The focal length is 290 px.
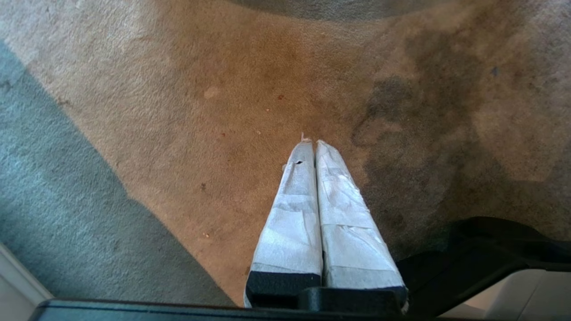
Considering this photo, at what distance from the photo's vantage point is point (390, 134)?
51.6 cm

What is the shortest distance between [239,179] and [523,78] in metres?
0.527

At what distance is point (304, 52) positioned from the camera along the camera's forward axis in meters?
0.497

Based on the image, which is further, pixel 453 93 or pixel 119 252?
pixel 119 252

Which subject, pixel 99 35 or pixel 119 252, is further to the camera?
pixel 119 252

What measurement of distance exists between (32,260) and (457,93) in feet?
2.871

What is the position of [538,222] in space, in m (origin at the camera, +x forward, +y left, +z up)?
(0.534, -0.472, -0.103)

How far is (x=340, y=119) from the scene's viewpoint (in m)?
0.514

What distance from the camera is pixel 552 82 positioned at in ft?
1.615

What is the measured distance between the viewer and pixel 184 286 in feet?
1.890

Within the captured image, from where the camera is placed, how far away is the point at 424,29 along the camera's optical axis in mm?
485

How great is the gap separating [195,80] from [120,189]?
0.251 meters

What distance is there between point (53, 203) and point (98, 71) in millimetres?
274

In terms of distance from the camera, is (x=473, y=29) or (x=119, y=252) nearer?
(x=473, y=29)

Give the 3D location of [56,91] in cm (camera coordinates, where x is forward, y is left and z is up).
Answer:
(51.9, 41.6, 13.7)

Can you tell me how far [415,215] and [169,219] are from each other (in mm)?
467

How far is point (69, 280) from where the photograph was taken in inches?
22.93

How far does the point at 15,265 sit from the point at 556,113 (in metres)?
0.901

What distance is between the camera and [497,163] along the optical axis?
51.8 cm

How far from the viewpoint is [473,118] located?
1.661 ft

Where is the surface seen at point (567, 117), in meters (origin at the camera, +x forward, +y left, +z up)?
(0.501, -0.492, 0.086)
